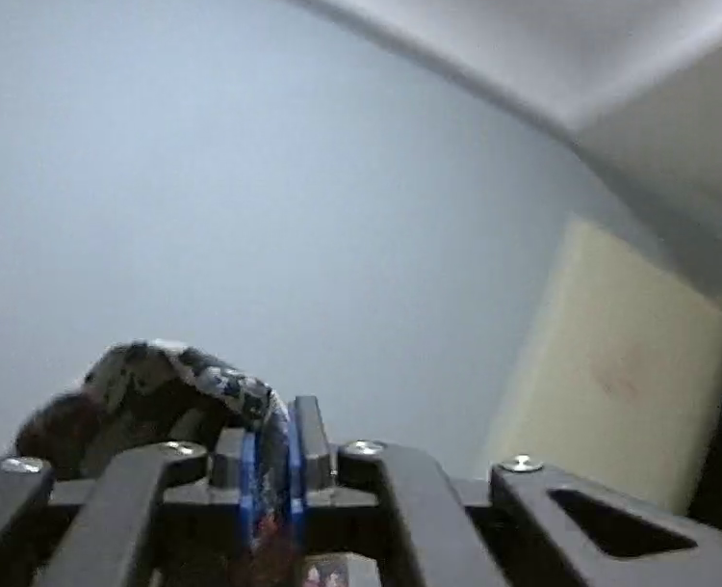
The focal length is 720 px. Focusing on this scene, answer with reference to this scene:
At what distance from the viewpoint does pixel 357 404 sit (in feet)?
6.92

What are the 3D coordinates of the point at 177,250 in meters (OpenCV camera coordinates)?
(-0.528, -0.123, 2.026)

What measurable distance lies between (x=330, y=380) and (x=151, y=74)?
1062 millimetres

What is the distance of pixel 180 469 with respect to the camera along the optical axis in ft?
0.31

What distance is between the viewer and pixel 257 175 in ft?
6.87

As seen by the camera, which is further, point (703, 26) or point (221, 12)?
point (221, 12)

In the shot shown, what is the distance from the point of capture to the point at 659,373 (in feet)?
7.56

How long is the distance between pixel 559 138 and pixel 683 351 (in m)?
0.86

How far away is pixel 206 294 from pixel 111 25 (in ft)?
2.91

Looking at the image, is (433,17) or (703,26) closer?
(703,26)

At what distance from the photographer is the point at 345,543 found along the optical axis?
96mm

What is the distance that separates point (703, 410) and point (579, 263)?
0.75 meters

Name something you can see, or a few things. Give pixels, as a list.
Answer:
- dark patterned garment [183, 380]

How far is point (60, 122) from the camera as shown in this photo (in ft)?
6.41

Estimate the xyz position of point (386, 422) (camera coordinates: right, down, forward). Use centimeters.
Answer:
(7.9, 38.3, 212.0)

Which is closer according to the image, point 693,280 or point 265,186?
point 265,186

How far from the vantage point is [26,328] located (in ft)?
6.23

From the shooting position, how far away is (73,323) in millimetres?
1937
